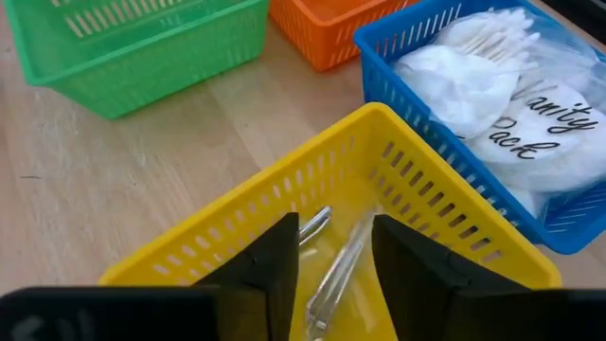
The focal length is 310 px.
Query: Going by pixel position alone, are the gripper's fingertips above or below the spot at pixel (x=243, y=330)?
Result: Above.
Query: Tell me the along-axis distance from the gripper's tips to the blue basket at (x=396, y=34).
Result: 11.4 centimetres.
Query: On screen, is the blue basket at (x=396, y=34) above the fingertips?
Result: Yes.
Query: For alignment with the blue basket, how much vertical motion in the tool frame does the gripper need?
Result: Up 6.9 centimetres.
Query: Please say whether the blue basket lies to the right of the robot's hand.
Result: Yes.
